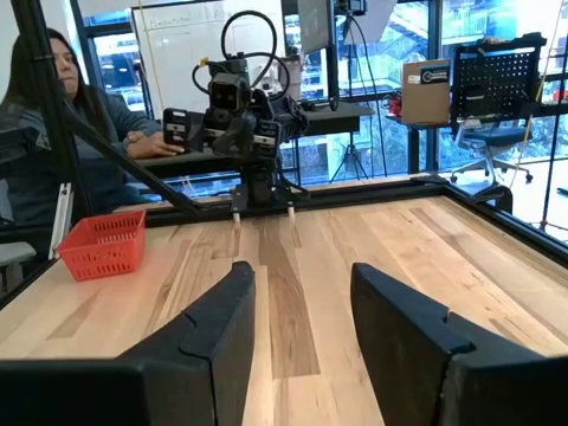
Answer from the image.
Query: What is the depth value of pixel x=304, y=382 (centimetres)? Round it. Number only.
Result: 33
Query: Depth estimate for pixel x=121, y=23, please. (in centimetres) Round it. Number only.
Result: 329
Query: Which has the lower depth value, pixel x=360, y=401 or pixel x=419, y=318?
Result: pixel x=419, y=318
